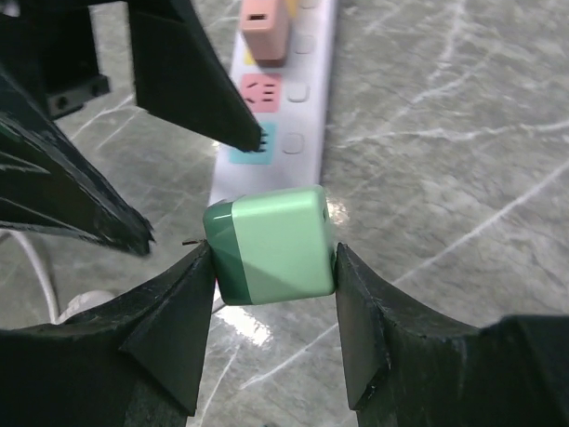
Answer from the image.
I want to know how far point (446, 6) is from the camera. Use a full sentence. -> Seen from the camera, point (446, 6) lies at a depth of 298 mm.
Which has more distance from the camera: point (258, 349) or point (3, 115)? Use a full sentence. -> Comparing point (3, 115) with point (258, 349), the object at greater depth is point (258, 349).
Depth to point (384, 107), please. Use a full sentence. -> The picture puts point (384, 107) at a depth of 293 mm.
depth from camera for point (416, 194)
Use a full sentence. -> In camera coordinates, point (416, 194) has a depth of 273 mm.
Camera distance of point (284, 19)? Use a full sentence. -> Seen from the camera, point (284, 19) lies at a depth of 264 mm.
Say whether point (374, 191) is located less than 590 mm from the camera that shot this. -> Yes
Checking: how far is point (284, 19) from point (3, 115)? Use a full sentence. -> The segment joining point (284, 19) and point (3, 115) has a length of 216 mm.
